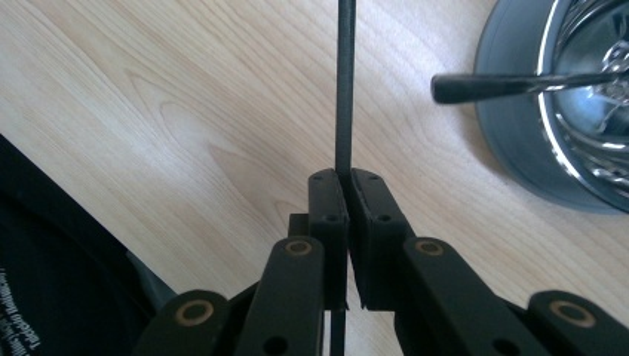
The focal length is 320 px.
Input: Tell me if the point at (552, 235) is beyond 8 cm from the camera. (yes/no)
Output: yes
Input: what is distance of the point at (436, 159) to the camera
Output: approx. 19.5 cm
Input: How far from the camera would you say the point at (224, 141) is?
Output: approx. 20.9 cm
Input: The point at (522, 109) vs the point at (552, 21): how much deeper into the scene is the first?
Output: approx. 4.9 cm
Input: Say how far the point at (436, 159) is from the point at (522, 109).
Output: approx. 5.3 cm
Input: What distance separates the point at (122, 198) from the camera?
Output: approx. 22.5 cm
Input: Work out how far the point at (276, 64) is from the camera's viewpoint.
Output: approx. 19.6 cm
